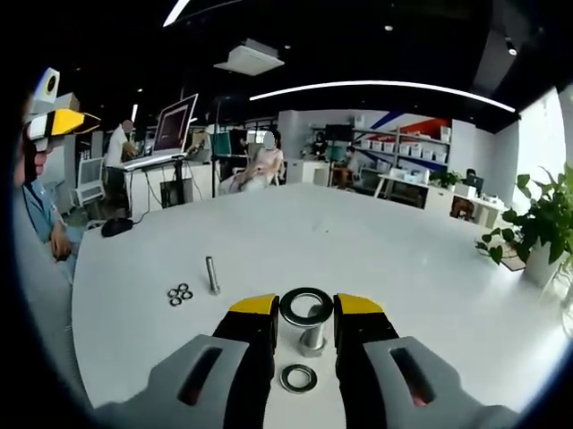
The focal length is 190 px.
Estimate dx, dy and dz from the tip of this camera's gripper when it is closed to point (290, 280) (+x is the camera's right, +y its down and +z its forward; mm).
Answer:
(-24, 57, 170)

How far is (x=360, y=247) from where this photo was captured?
441 mm

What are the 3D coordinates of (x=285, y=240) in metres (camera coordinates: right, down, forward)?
(-0.031, 0.067, 0.438)

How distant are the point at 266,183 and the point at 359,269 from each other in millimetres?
1991

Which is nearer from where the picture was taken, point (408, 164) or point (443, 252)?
point (443, 252)

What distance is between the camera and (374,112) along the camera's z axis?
362.7 cm

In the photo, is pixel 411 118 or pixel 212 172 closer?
pixel 212 172

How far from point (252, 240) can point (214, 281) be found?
189mm

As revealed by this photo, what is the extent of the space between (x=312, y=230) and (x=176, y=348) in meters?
0.43

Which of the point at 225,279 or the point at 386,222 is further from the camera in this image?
the point at 386,222

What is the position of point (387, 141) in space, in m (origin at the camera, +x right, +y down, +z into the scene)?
(1.933, -1.543, 3.580)

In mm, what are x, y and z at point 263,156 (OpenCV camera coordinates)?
(-435, -700, 2276)

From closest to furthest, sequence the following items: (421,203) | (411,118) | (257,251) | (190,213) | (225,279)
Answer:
(225,279) < (257,251) < (190,213) < (421,203) < (411,118)

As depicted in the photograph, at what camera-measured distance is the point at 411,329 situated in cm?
19.1

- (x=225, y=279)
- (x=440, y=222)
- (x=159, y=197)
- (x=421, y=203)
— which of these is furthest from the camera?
(x=421, y=203)

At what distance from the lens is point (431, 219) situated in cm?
74.6

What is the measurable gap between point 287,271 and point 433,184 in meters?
2.82

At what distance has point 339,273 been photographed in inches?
13.01

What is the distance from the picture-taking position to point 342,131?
11.031 feet

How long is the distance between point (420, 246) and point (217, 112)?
6.996 feet

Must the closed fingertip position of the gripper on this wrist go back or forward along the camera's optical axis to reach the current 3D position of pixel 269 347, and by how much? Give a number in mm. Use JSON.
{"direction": "back", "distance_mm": 69}

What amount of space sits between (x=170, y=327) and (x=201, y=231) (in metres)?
0.29

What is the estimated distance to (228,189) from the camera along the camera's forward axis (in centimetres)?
217.8

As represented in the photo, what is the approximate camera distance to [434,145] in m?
3.01

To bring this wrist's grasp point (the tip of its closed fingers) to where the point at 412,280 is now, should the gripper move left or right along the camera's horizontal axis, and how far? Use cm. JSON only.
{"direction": "right", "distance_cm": 21.6}

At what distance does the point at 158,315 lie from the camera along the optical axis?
0.17m

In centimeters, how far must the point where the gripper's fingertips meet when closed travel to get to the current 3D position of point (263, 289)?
16.6
